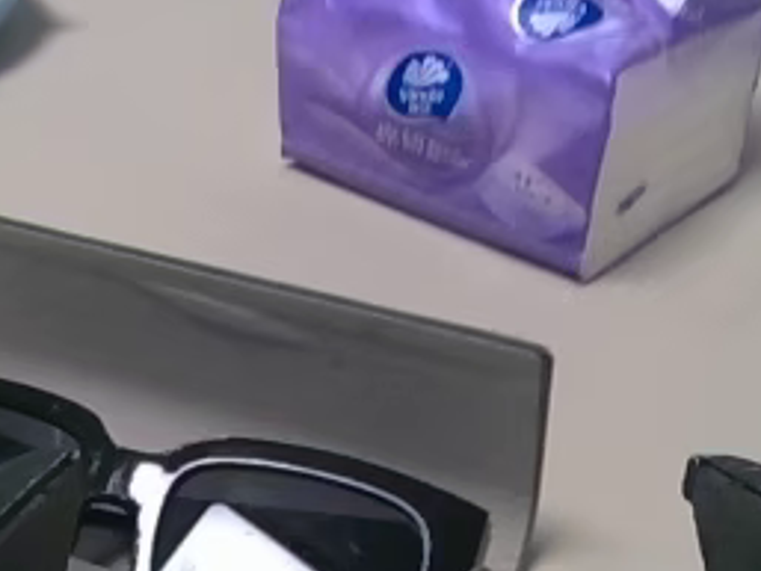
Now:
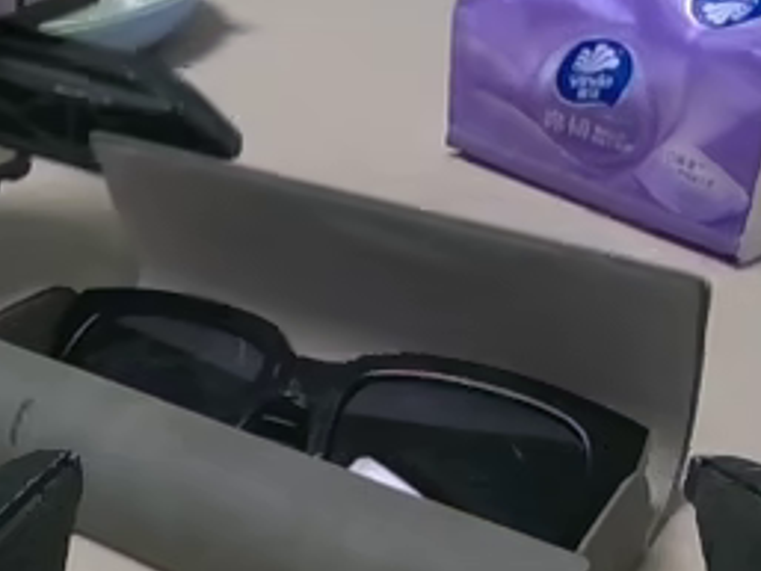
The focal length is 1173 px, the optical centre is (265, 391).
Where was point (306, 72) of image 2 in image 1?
[135, 75]
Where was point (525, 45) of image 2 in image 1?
[353, 57]
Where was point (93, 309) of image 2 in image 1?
out of view
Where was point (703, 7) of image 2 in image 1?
[529, 18]
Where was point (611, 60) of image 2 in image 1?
[441, 73]
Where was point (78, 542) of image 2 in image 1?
out of view
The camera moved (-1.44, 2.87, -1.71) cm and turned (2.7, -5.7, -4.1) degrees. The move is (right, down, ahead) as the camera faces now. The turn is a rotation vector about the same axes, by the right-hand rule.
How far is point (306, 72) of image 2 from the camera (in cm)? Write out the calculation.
Same point in image 1: (135, 75)
Lens distortion: small
With the camera's turn undone = (135, 75) rotated by (-2.7, 5.7, 4.1) degrees = (274, 131)
Parallax in y = 131 − 72 = 59 px
Pixels from centre = 131 − 391 = -260 px
Depth = (focal length × move down − pixels from centre × move ahead) ÷ parallax = (1173 × 2.87 − (-260) × (-1.71)) ÷ 59 = (3366.51 − 444.6) ÷ 59 = 2921.91 ÷ 59 = 49.5 cm
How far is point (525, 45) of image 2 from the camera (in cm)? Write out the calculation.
Same point in image 1: (353, 57)
Lens distortion: small
With the camera's turn undone = (353, 57) rotated by (-2.7, 5.7, 4.1) degrees = (492, 123)
Parallax in y = 123 − 45 = 78 px
Pixels from centre = 123 − 391 = -268 px
Depth = (focal length × move down − pixels from centre × move ahead) ÷ parallax = (1173 × 2.87 − (-268) × (-1.71)) ÷ 78 = (3366.51 − 458.28) ÷ 78 = 2908.23 ÷ 78 = 37.3 cm
